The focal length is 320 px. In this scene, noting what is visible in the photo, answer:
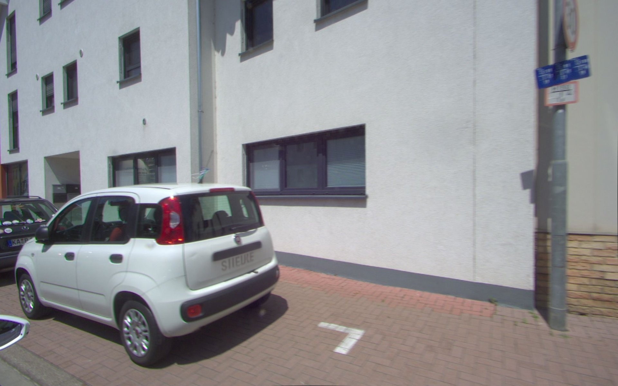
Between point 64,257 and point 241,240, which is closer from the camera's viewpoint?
point 241,240

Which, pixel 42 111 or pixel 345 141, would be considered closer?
pixel 345 141

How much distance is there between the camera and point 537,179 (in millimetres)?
3545

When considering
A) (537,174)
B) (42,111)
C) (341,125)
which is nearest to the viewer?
(537,174)

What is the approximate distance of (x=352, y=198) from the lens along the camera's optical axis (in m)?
4.88

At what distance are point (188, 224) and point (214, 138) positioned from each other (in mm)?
4810

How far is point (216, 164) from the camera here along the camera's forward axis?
7229mm

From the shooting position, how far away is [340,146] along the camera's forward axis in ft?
17.8

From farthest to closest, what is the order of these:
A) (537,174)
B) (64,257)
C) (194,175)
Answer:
(194,175)
(537,174)
(64,257)

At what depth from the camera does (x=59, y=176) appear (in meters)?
11.1

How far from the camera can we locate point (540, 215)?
11.8ft

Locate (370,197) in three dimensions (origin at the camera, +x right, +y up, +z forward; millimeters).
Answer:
(932, 20, 4782)

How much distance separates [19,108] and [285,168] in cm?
1296

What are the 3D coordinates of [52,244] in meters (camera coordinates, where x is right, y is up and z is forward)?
(-2.84, -0.49, 3.50)

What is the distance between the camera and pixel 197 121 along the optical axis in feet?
22.4

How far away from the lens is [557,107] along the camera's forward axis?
3.29 meters

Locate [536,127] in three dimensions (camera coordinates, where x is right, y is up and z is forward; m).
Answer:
(2.55, 0.78, 3.55)

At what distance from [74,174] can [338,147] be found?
10.8m

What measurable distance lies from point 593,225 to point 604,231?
0.10 meters

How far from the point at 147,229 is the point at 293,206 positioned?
2906mm

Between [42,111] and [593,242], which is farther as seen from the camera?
[42,111]

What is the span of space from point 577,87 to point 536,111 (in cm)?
51

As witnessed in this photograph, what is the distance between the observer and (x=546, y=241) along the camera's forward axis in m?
3.56
